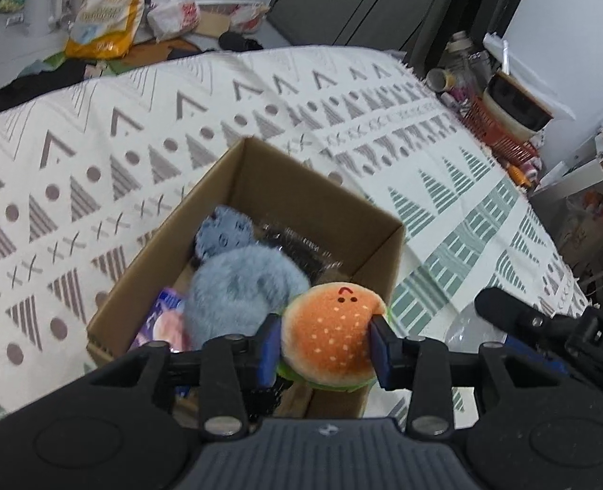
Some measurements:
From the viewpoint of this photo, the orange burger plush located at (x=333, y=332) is 13.7 centimetres away.
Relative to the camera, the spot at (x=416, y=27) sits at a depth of 103.3 centimetres.
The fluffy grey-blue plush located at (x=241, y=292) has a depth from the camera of 20.9 centimetres.
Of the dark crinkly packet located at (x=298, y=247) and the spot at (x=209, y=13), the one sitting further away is the spot at (x=209, y=13).
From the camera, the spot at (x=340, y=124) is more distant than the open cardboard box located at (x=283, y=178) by 18.8 centimetres.
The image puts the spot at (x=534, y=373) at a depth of 7.3 centimetres.
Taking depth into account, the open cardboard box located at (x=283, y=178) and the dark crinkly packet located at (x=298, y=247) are 6.3 centimetres apart.
